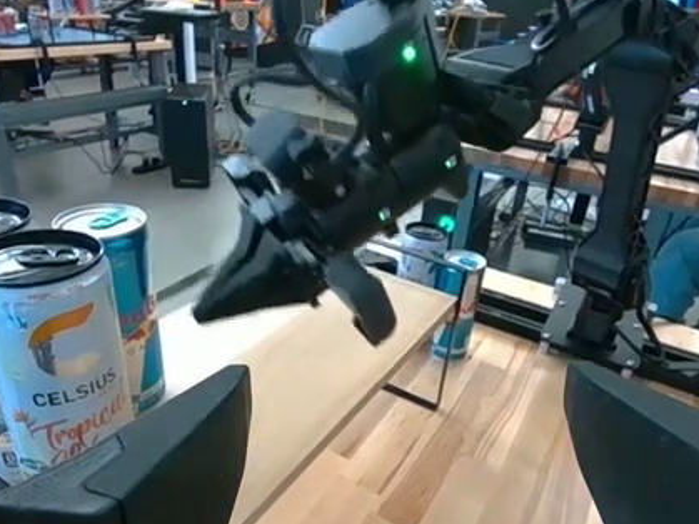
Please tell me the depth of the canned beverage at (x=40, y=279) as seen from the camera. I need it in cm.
21.5 cm

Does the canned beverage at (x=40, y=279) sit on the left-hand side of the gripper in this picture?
yes

